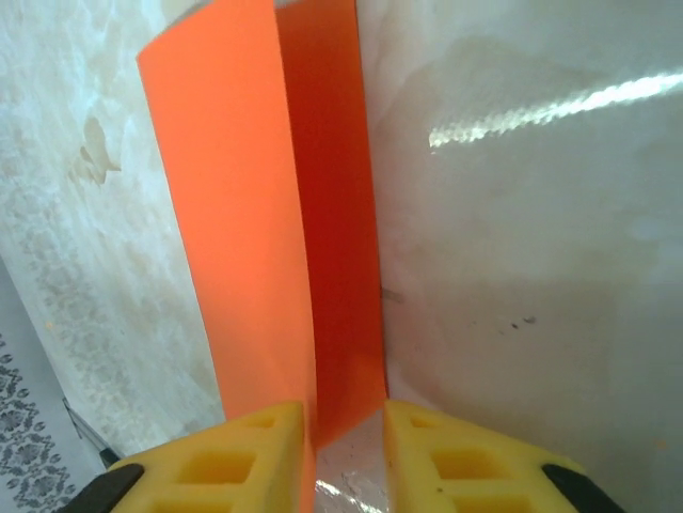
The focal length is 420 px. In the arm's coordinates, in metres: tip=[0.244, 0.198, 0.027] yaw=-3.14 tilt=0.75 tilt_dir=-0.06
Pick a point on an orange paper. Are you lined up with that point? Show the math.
Orange paper: pixel (267, 157)
Going straight down, the gripper lands at: (390, 382)
Error right in the image ~ -0.026 m
Error up in the image ~ 0.054 m
Image right, in the arm's axes = (cos(yaw), sin(yaw)) = (cos(-3.14), sin(-3.14)) = (-1.000, -0.002)
Image up, in the arm's axes = (-sin(yaw), cos(yaw)) = (0.002, -1.000)
Move = error right * image right + error up * image up = -0.026 * (-1.000, -0.002) + 0.054 * (0.002, -1.000) = (0.026, -0.054) m
New position = tip + move = (0.244, 0.198) + (0.026, -0.054) = (0.270, 0.144) m
Length of the move = sqrt(0.026**2 + (-0.054)**2) = 0.060 m
Lined up (within 0.02 m)? 0.060 >= 0.02, so no
